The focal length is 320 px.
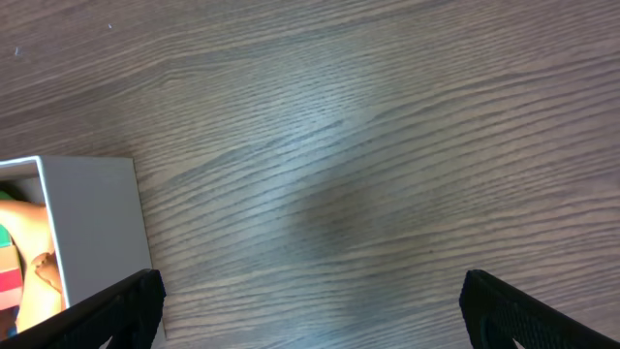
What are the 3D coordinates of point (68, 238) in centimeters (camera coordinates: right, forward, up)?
(-16.7, 21.7, -4.6)

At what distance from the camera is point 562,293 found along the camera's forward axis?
29.3cm

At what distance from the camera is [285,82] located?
300 mm

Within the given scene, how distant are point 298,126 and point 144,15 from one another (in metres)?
0.187

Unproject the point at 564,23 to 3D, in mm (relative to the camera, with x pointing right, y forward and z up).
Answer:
(236, 286, 137)

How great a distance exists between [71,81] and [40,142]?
69 mm

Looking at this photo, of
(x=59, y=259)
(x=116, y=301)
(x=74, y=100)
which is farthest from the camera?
(x=74, y=100)

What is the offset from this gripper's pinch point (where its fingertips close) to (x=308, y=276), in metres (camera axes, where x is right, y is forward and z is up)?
(0.001, 0.209, -0.065)

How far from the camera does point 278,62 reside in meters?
0.300

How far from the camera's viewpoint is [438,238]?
0.297m

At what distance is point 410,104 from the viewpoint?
0.295 metres

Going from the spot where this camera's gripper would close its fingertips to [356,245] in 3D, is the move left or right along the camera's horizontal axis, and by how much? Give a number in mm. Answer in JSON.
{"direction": "right", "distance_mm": 48}

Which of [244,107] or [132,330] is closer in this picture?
[132,330]

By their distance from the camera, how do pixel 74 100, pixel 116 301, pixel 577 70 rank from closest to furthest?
pixel 116 301
pixel 577 70
pixel 74 100

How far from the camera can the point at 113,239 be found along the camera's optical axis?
0.262 m

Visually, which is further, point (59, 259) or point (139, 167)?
point (139, 167)

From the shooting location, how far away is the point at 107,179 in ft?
0.877

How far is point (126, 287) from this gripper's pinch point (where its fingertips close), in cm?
4.9

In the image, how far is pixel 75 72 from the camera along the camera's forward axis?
1.019 ft

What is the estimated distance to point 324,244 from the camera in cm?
30.3

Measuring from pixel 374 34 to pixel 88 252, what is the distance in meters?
0.302

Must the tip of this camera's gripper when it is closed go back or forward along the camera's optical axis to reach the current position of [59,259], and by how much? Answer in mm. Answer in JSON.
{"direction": "forward", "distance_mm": 113}

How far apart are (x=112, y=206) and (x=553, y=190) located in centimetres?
39.8

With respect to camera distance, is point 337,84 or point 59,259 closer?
point 59,259

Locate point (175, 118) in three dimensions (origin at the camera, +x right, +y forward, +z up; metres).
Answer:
(-0.129, 0.307, 0.053)

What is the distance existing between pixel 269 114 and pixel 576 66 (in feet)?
0.943

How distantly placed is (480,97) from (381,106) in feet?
0.305
